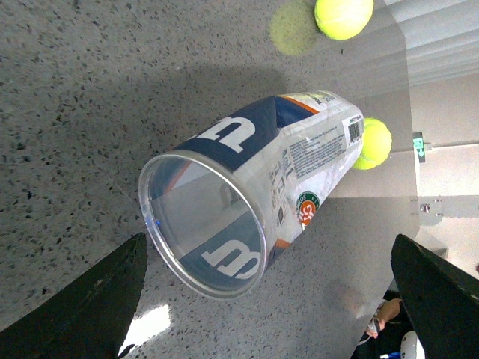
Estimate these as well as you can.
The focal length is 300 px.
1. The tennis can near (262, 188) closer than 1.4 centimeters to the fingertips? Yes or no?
No
